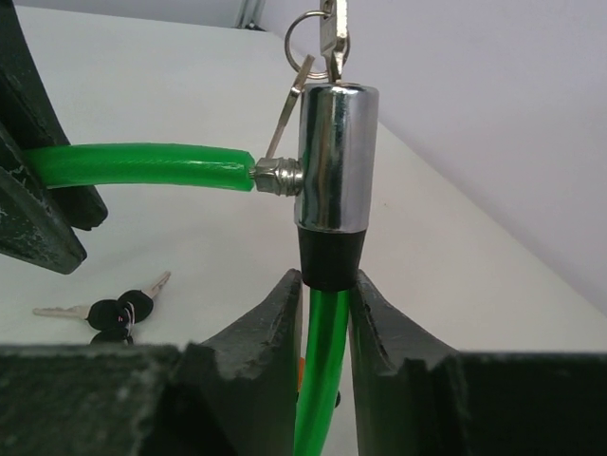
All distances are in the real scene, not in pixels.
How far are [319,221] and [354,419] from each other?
223 millimetres

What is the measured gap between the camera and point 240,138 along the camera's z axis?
1.602 feet

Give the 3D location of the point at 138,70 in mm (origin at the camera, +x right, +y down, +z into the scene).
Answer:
(-201, -192, 508)

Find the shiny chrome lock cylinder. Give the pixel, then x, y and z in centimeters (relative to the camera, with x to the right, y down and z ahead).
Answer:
(337, 157), at (0.9, -1.9, 10.8)

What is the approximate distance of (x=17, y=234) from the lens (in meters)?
0.13

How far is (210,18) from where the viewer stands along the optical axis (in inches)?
30.58

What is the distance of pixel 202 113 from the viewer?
49.4cm

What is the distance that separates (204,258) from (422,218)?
0.970 feet

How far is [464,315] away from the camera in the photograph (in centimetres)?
41.4

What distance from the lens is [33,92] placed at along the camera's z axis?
0.12 meters

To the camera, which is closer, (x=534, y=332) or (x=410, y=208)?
(x=534, y=332)

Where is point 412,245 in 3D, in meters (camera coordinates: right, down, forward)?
(0.126, 0.020, 0.467)

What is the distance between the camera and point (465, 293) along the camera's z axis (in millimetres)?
441

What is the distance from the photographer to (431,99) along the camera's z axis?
24.63 inches

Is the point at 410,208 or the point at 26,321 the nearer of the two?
the point at 26,321

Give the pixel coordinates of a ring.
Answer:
(286,43)

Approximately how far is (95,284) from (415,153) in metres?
0.53

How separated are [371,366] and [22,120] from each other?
0.11m

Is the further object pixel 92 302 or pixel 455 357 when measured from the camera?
pixel 92 302
